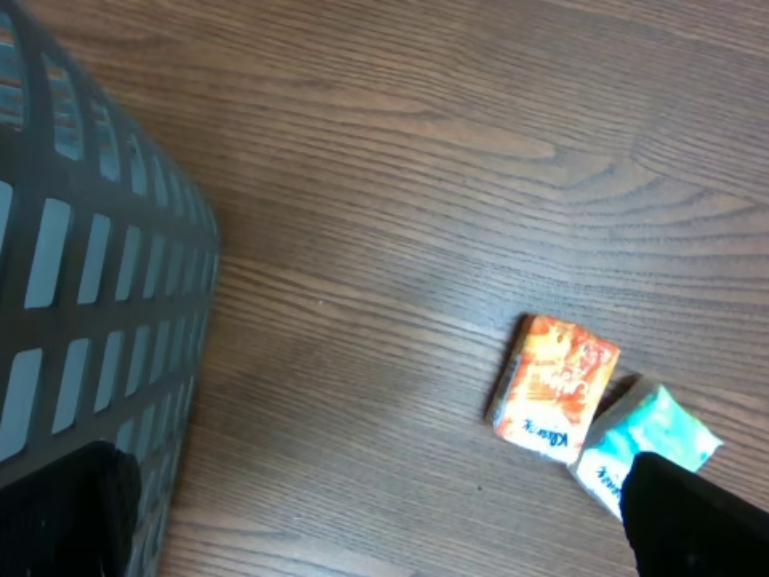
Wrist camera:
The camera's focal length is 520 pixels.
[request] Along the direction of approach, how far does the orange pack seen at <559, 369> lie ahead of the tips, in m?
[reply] 0.182
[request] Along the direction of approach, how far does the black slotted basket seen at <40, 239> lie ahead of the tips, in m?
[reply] 0.041
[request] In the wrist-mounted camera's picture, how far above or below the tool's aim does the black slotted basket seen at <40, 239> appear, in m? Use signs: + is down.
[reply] -0.031
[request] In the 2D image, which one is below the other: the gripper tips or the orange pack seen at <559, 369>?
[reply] the gripper tips
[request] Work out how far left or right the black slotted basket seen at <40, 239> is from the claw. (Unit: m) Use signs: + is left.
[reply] +0.076
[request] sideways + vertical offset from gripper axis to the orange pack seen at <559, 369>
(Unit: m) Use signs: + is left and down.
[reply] -0.107, +0.103
